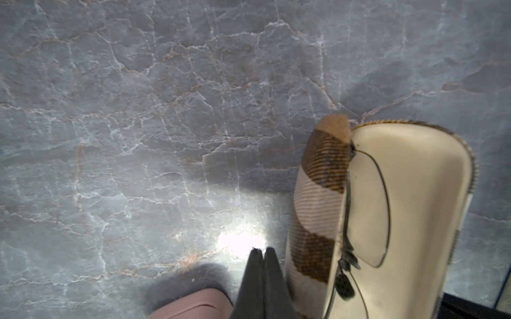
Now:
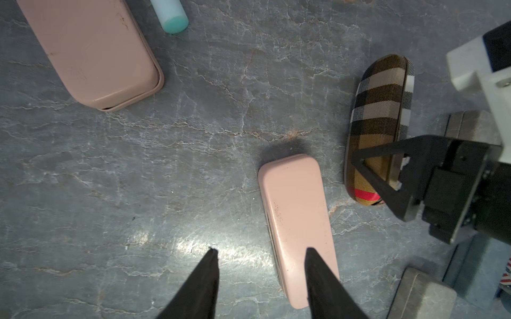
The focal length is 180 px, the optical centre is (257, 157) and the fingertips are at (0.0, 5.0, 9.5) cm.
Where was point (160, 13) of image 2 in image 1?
out of view
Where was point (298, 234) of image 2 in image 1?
out of view
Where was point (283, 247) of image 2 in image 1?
out of view
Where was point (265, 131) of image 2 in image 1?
[143, 266]
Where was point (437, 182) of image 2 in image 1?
out of view
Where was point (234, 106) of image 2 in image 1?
[81, 242]
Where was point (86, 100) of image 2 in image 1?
out of view
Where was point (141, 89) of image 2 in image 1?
out of view
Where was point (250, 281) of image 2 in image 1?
out of view
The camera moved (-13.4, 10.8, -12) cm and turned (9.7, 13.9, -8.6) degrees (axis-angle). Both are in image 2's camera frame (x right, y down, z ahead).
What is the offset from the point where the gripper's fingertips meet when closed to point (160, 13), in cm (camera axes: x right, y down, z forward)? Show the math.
Same point in image 1: out of view, so can't triangulate
Estimated depth ≈ 16.1 cm
Right of the camera ≈ -8.7 cm
Down from the camera ≈ -12.1 cm
From the fingertips = (right, down, depth) − fingertips = (-8.7, -12.1, 16.1) − (0.0, 5.0, 9.5) = (-8.7, -17.1, 6.6) cm
Between the fingers? no
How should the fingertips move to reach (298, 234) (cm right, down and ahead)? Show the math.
Same point in image 1: out of view, so can't triangulate
Estimated depth ≈ 19.8 cm
Right of the camera ≈ 4.6 cm
Down from the camera ≈ 8.0 cm
From the fingertips = (right, down, depth) − fingertips = (4.6, 8.0, 19.8) − (0.0, 5.0, 9.5) = (4.6, 3.0, 10.3) cm
Between the fingers? no
